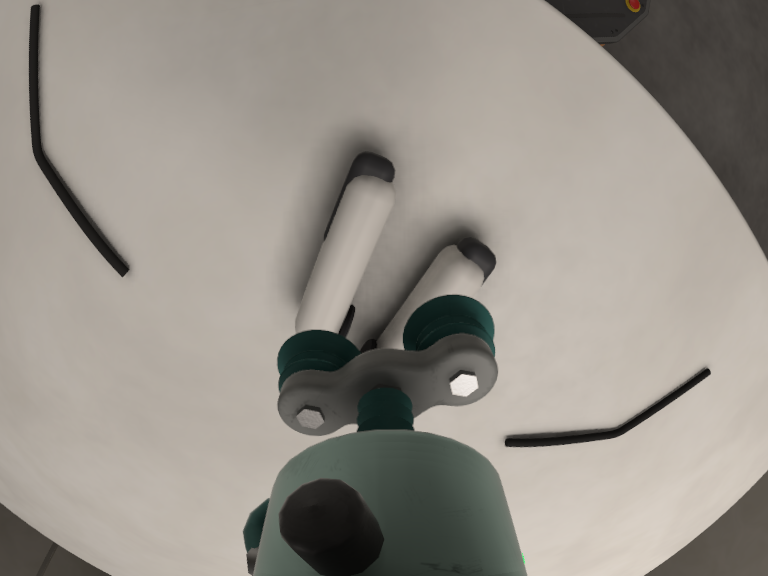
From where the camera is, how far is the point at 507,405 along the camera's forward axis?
416 mm

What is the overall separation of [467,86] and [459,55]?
0.092 ft

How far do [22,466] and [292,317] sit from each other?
2.969ft

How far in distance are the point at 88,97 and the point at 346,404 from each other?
1.294ft

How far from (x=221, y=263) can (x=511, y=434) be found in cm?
39.7

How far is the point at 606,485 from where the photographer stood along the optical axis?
1.685 feet

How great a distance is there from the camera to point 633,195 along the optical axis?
313mm

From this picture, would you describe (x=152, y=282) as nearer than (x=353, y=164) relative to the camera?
No

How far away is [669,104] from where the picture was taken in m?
0.900

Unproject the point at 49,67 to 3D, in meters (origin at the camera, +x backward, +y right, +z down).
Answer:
(-0.237, -0.361, -0.238)

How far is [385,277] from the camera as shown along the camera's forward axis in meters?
0.346

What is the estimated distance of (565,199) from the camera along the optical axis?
1.038 ft

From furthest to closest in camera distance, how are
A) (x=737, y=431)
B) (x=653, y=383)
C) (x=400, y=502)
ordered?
(x=737, y=431), (x=653, y=383), (x=400, y=502)

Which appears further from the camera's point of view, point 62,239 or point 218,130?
point 62,239

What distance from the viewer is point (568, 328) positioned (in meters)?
0.374

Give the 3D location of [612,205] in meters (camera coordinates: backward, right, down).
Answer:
(-0.318, 0.227, -0.082)

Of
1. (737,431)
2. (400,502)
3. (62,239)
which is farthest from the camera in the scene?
(737,431)

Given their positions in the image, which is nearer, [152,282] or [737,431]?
[152,282]

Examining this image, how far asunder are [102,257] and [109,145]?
0.405ft

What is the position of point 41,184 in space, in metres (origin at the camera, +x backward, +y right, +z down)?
(-0.290, -0.393, -0.119)

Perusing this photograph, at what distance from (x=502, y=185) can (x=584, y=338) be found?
20.4 cm

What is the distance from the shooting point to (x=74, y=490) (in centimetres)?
53.9

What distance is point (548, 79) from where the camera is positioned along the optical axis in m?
0.271
